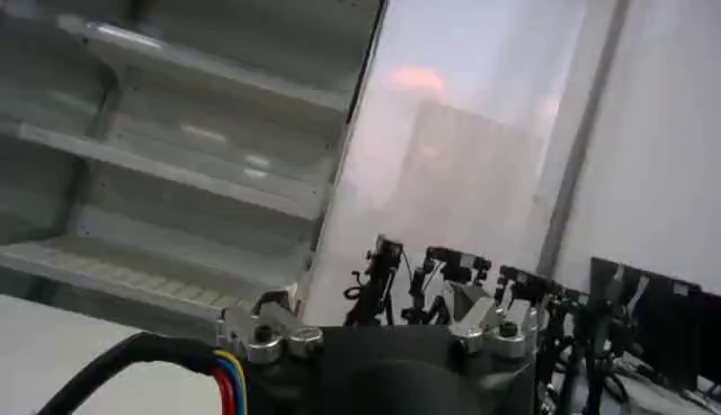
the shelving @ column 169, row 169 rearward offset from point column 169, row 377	0.50 m.
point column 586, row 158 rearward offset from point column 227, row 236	0.34 m.
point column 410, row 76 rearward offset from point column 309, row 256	0.29 m.
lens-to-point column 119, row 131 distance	1.43 m.
